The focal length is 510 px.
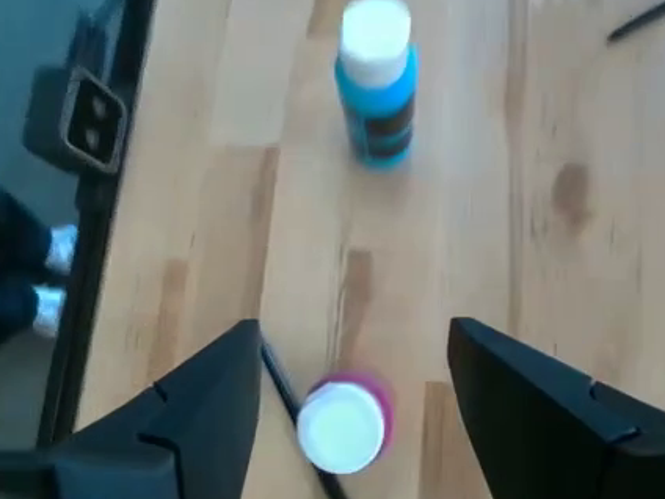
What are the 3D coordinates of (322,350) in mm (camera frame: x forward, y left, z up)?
(261, 5, -52)

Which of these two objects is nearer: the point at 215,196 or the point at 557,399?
the point at 557,399

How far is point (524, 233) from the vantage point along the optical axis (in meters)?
0.26

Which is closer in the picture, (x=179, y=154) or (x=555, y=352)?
(x=555, y=352)

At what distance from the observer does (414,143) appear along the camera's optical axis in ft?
0.91

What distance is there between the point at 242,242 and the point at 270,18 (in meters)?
0.14

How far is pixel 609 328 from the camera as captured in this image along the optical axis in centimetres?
24.6

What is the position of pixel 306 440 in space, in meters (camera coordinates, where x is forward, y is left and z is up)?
(0.157, 0.008, -0.059)

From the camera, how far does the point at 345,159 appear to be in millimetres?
282

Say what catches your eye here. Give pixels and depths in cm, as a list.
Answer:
- thin dark brush (284, 389): 25.7 cm
- blue bottle (375, 82): 19.7 cm
- white cap (344, 422): 15.8 cm

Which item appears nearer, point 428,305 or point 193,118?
point 428,305

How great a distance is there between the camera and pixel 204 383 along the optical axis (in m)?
0.07

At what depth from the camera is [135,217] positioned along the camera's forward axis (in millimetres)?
291

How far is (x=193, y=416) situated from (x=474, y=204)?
0.23 meters

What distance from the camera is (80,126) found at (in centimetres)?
26.0

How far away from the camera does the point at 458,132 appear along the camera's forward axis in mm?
277

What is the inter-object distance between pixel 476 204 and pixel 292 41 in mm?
146

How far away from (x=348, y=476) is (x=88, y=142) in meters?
0.22
